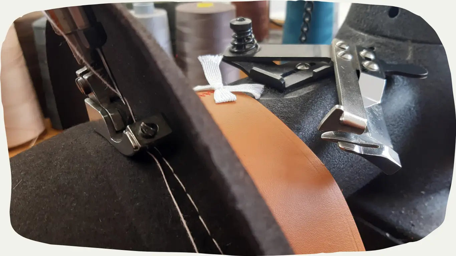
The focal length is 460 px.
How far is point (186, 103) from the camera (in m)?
0.160
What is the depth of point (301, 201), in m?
0.187
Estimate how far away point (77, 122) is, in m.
0.225
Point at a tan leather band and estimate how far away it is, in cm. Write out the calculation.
Location: (287, 177)
Endpoints: (211, 91), (345, 250)
Span in the image = sqrt((345 - 211)**2 + (250 - 91)**2) = 208 px
Physical span ~ 8.6 cm
Distance = focal length * physical span / span in the image = 460 * 8.6 / 208 = 19.0 cm
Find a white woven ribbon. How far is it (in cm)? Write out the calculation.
Location: (219, 84)
Endpoints: (198, 58), (257, 99)
Span in the image = sqrt((257 - 198)**2 + (99 - 58)**2) = 72 px
Physical span ~ 3.5 cm
Distance = focal length * physical span / span in the image = 460 * 3.5 / 72 = 22.4 cm
